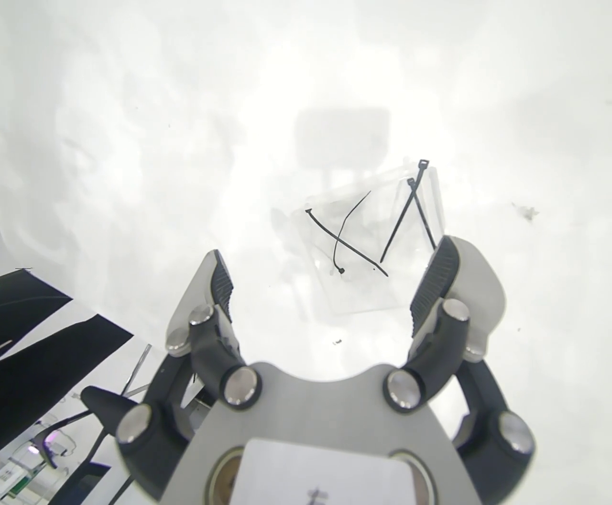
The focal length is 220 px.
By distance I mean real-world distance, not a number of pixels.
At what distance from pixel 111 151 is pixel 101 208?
0.073 metres

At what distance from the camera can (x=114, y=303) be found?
305 millimetres

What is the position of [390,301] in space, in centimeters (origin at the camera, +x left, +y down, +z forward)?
(-6.3, 6.2, 20.2)

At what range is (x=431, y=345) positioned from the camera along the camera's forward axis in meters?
0.066

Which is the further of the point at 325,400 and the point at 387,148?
the point at 387,148

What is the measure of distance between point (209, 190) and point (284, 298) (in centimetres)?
13.1

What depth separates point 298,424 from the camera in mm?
51

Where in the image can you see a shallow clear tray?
(356, 299)

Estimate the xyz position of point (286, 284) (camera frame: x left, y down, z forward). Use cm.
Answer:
(3.9, 5.0, 22.2)

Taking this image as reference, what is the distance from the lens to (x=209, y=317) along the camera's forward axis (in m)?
0.080

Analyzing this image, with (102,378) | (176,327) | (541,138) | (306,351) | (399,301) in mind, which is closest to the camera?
(176,327)

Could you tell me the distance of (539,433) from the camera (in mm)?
222

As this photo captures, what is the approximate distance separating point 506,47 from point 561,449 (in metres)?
0.380

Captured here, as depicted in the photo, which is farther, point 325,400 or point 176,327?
point 176,327

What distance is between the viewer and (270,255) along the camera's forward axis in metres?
0.213

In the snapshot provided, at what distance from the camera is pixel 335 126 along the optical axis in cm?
15.6

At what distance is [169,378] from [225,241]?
0.533 feet

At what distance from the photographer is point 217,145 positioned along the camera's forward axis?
0.182 metres
